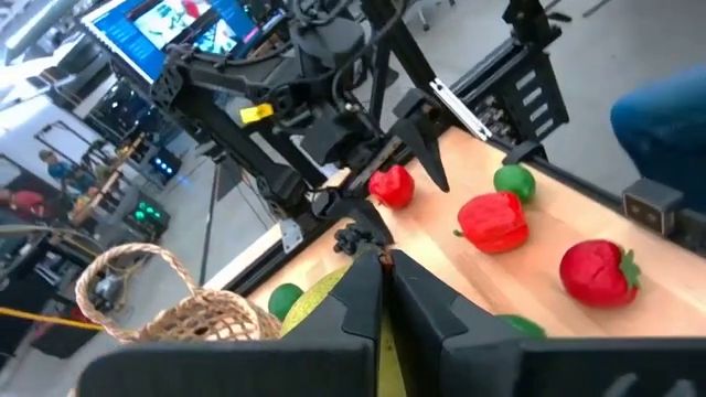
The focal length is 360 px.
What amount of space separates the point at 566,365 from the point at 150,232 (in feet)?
17.224

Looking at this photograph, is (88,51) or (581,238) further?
(88,51)

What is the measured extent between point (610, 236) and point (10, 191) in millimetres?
5434

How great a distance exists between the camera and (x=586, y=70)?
1.777 meters

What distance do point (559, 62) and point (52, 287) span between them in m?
5.074

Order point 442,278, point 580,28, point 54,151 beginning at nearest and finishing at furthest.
point 442,278 → point 580,28 → point 54,151

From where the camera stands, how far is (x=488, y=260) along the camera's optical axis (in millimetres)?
479

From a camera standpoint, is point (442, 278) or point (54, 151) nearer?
point (442, 278)

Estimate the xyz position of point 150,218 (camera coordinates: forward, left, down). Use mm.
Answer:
(4548, 2633, 217)

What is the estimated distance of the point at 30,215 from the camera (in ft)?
12.888

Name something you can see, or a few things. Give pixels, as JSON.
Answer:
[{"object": "yellow-green pear", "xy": [318, 300]}]

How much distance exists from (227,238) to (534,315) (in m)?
3.286

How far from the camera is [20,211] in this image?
3882 mm

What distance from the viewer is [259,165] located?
66.7 centimetres

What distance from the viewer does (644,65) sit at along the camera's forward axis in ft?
5.127

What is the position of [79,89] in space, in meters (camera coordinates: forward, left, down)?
(4.711, 3.685, -1.497)

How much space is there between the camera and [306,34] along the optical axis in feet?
1.213

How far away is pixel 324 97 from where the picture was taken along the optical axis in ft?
1.314
